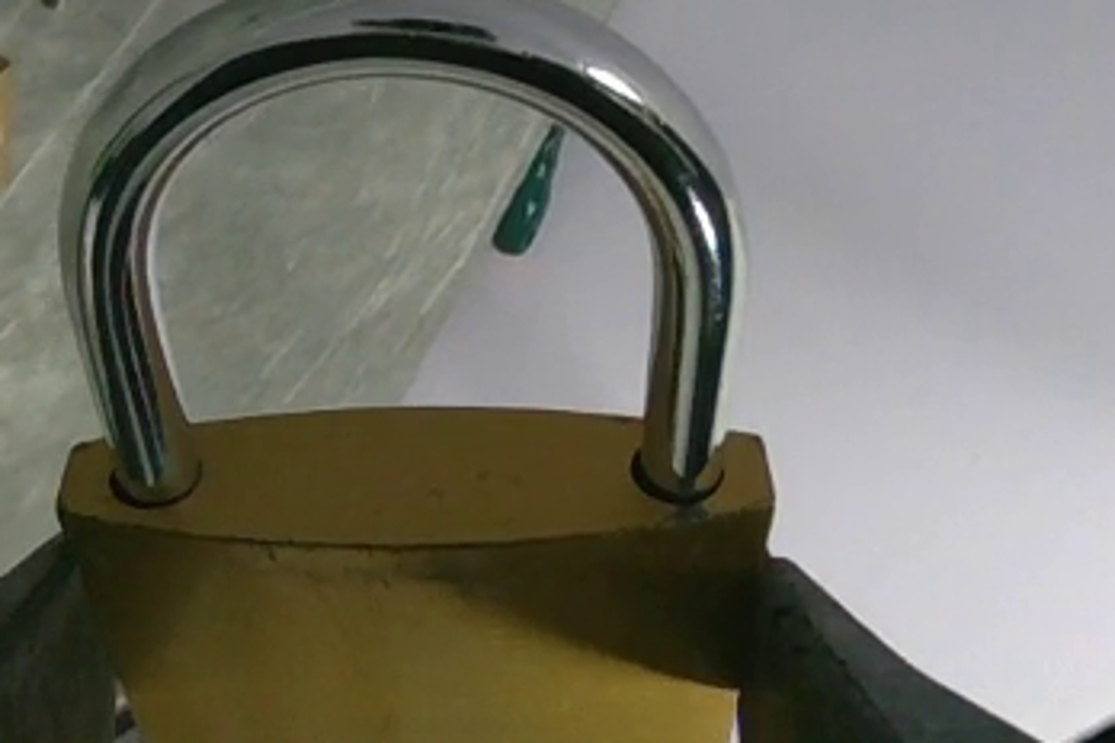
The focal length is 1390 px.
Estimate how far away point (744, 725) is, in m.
0.138
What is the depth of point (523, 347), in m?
0.823
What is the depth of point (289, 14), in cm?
9.6
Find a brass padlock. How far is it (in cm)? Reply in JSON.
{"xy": [418, 594], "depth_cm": 12.1}
